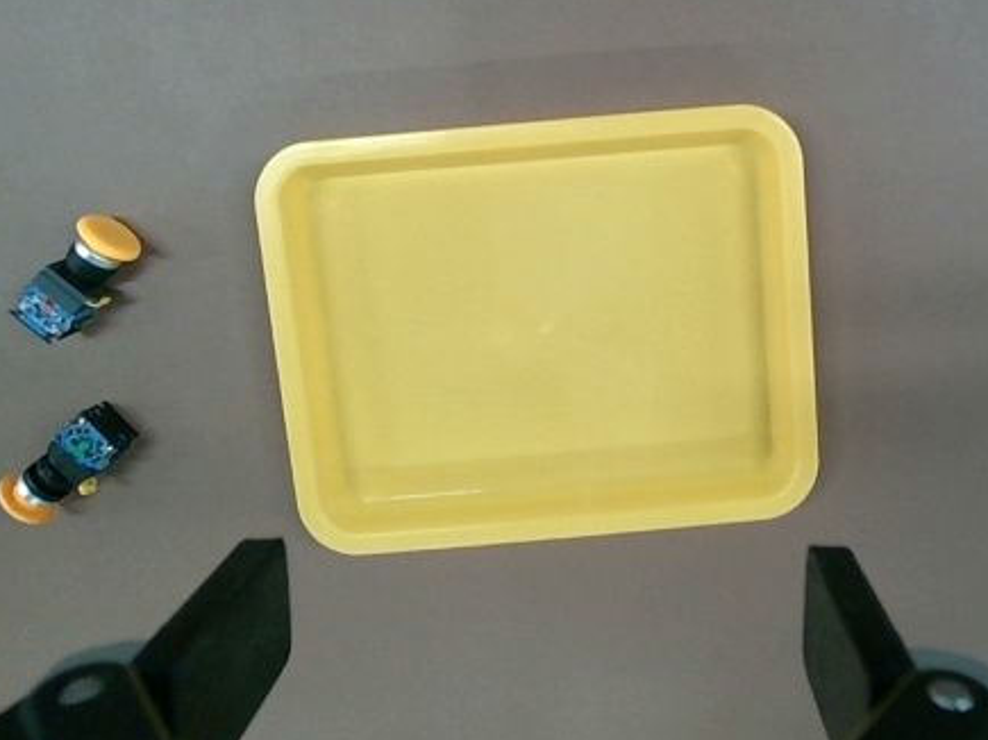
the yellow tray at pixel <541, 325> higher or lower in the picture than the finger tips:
Higher.
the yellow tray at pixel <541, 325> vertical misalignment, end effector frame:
4cm down.
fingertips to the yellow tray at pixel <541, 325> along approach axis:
41cm.
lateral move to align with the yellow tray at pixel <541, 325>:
3cm left.
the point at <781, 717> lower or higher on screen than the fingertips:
Lower.
